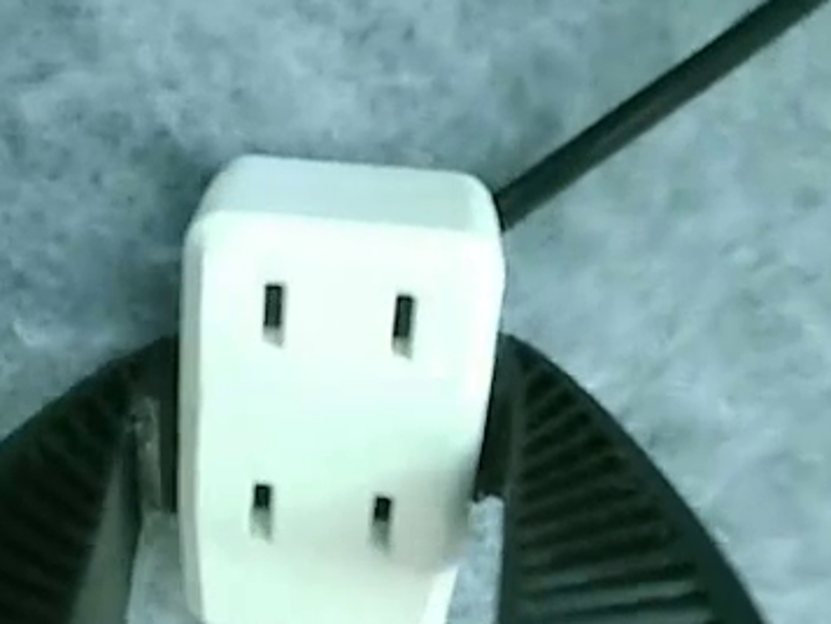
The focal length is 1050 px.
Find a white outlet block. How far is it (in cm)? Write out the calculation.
Position in the image: (338, 396)
Endpoints: (180, 400), (484, 425)
Size in pixels = √((484 − 180)² + (425 − 400)²) = 305 px
Real size ≈ 3.0 cm
Distance from the camera = focal length × real size / size in pixels = 1050 × 3.0 / 305 = 10.3 cm
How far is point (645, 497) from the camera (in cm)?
9.3
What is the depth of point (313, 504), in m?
0.106
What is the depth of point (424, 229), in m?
0.097
